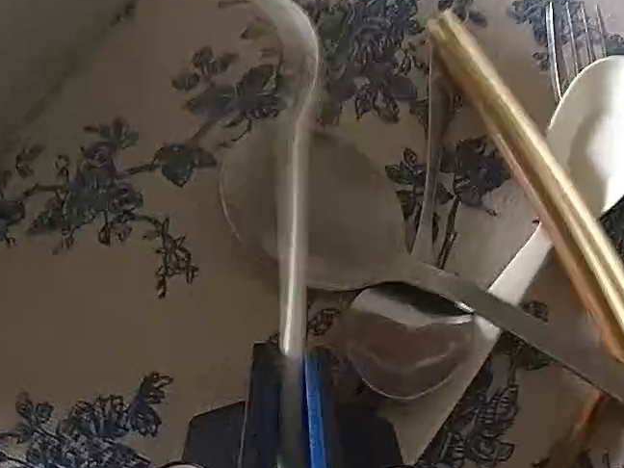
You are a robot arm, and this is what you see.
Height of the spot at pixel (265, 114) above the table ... 0 millimeters
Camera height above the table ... 133 millimeters
